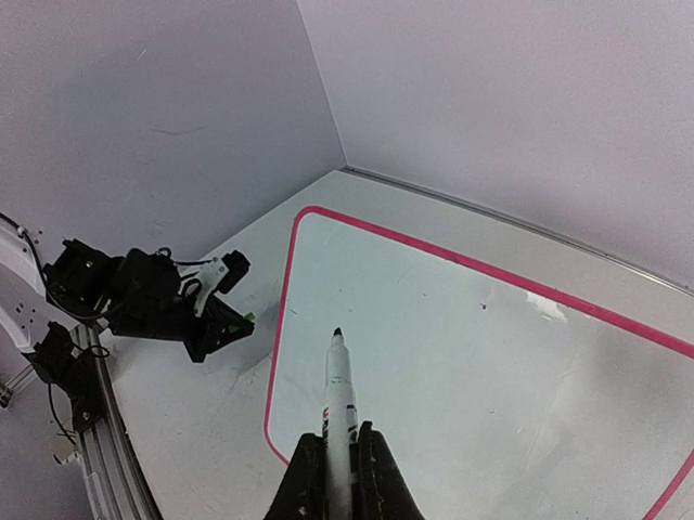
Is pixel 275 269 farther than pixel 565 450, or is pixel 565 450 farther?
pixel 275 269

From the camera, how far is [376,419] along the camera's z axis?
0.927ft

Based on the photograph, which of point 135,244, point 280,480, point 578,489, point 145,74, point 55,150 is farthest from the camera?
point 135,244

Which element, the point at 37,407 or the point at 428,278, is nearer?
the point at 428,278

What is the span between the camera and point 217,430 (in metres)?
0.46

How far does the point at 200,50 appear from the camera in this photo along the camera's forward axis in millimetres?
659

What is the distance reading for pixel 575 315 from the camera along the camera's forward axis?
6.79 inches

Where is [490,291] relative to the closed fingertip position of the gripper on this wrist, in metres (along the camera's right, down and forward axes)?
(0.088, -0.032, 0.116)

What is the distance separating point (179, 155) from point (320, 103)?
1.262 feet

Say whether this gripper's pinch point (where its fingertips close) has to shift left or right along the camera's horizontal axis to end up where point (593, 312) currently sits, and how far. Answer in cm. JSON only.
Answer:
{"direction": "right", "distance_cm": 13.3}

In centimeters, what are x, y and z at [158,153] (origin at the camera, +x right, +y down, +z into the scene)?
(-37.4, -22.3, 69.3)

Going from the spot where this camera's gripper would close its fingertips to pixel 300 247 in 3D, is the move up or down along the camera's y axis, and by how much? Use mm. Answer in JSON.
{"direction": "up", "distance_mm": 63}

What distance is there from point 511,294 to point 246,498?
37.6cm

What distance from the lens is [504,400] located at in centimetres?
20.5

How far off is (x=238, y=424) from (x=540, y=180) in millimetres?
611

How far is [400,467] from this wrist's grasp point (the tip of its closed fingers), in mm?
211

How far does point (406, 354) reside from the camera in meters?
0.26

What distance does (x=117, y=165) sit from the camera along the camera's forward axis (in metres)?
0.64

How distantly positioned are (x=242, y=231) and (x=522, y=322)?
745 mm

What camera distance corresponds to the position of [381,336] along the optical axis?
0.27m

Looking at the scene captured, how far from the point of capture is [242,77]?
0.74 m

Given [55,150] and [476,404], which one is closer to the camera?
[476,404]

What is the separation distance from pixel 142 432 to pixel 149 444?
29 mm

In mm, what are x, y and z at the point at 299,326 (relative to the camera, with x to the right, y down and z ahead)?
(-35, 60, 334)

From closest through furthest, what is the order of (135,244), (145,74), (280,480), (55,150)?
(280,480)
(55,150)
(145,74)
(135,244)

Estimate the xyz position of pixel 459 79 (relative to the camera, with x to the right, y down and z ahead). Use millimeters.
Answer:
(210, -316, 577)

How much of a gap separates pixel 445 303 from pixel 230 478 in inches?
13.94
